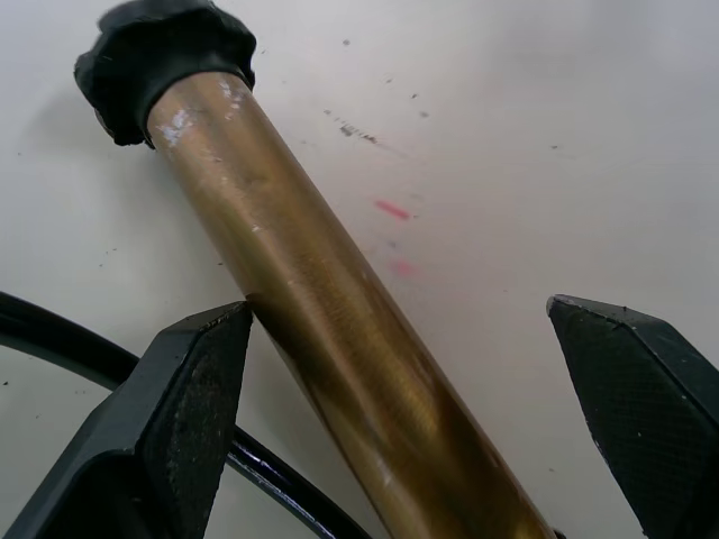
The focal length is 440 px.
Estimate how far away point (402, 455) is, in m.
0.082
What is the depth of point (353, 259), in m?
0.097
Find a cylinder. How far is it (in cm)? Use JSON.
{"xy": [435, 480], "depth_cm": 8.1}
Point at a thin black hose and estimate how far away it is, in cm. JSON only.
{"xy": [30, 330], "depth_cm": 9.4}
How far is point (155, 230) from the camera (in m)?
0.127
